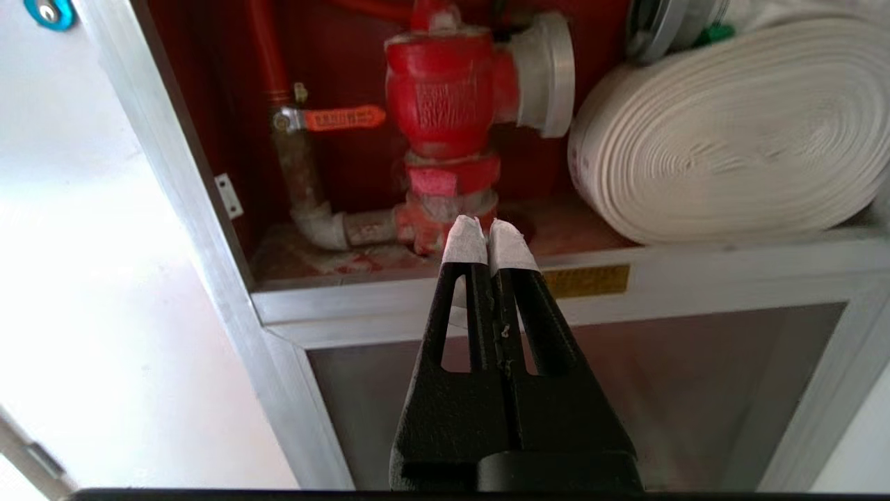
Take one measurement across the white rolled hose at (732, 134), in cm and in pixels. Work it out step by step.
Actual size: about 18.0 cm
Edge pixels: (724, 40), (741, 234)
Size in pixels = sqrt((741 - 724)^2 + (234 - 40)^2) = 195 px
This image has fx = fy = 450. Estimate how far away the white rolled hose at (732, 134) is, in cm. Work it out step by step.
Distance from the camera = focal length * actual size / size in pixels = 450 * 18.0 / 195 = 41.5 cm
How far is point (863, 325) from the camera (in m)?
0.46
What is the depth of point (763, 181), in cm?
41.5
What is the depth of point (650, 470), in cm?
59.7
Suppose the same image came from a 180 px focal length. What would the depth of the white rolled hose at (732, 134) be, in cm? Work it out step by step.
Distance from the camera = focal length * actual size / size in pixels = 180 * 18.0 / 195 = 16.6 cm
